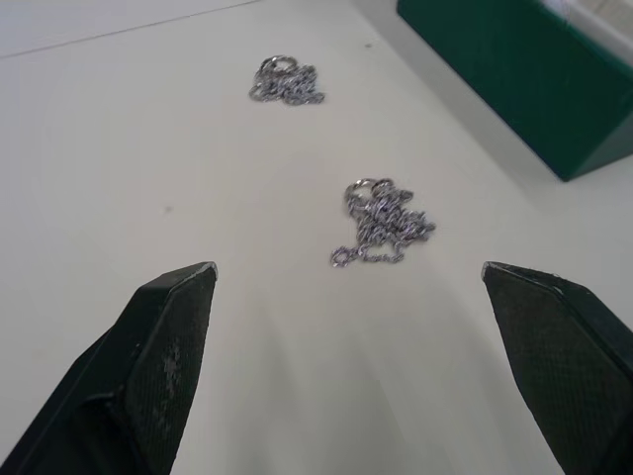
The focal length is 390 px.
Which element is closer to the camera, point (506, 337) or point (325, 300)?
point (506, 337)

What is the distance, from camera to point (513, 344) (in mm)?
87

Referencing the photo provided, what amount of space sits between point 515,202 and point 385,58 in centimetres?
12.3

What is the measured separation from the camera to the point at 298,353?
15.0 cm

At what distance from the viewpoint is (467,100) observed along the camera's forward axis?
0.741 ft

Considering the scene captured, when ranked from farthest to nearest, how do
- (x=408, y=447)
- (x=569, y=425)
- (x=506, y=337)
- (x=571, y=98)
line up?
(x=571, y=98) > (x=408, y=447) > (x=506, y=337) > (x=569, y=425)

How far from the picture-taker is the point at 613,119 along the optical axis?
0.163m

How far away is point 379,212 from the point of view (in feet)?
0.590

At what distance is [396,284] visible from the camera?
0.168 m

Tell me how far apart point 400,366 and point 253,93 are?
16.9 cm

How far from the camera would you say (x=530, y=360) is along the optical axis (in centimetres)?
8.0

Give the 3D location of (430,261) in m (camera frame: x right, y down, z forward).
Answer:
(0.051, 0.011, 0.174)

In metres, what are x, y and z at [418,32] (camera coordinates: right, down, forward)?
(0.067, -0.136, 0.255)

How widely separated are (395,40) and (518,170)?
12.2 cm

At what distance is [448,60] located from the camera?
239mm

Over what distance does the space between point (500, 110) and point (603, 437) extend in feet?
0.638

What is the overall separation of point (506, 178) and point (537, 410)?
0.485 feet

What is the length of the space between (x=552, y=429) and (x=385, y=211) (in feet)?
0.388

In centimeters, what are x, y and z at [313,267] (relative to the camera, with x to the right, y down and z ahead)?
(-0.2, 1.3, 17.1)

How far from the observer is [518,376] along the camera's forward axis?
3.33 inches

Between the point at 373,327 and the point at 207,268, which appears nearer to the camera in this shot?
the point at 207,268

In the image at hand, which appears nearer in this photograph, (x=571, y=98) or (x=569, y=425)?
(x=569, y=425)

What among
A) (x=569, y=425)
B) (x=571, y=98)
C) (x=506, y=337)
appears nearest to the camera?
(x=569, y=425)
